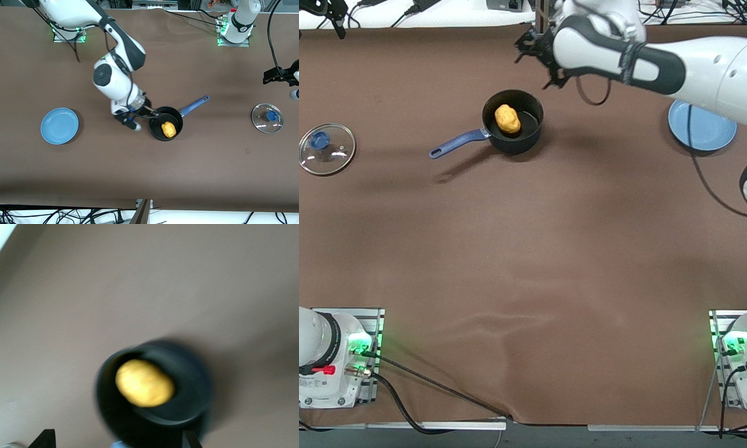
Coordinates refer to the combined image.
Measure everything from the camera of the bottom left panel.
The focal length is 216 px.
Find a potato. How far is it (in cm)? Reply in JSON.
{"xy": [145, 383], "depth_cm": 32.9}
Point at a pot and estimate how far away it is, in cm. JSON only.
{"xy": [123, 428], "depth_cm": 36.3}
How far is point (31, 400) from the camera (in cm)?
56.4
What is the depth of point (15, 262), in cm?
46.5
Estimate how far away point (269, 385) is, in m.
0.303
